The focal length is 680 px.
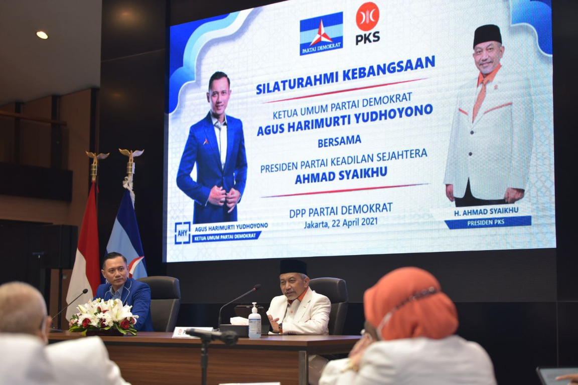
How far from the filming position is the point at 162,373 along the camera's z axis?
144 inches

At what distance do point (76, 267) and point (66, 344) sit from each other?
460cm

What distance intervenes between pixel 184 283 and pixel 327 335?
2024mm

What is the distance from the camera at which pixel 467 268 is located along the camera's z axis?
186 inches

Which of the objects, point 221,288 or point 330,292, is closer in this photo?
point 330,292

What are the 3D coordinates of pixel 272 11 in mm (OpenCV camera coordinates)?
(-141, -1512, 5648)

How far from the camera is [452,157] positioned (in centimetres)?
478

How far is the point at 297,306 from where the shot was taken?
457 cm

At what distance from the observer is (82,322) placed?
3928 millimetres

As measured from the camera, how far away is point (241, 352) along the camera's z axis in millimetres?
3400

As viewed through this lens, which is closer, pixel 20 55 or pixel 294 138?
pixel 294 138

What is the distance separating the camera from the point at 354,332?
201 inches

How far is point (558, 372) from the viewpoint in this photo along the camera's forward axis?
2.38 meters

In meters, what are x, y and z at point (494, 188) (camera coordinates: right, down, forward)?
(1.40, -0.03, 4.60)

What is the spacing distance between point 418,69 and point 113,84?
3139mm

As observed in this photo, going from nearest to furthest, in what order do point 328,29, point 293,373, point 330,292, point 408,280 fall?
point 408,280 → point 293,373 → point 330,292 → point 328,29

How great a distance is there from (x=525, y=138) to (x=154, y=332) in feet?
9.30

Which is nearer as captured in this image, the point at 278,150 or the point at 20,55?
the point at 278,150

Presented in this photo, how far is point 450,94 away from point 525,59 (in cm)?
55

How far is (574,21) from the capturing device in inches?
178

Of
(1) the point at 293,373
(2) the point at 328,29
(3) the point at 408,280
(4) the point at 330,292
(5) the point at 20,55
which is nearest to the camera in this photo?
(3) the point at 408,280

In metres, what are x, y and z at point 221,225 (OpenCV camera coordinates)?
(-0.57, 0.28, 5.68)

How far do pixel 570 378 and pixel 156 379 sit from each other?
7.18 ft
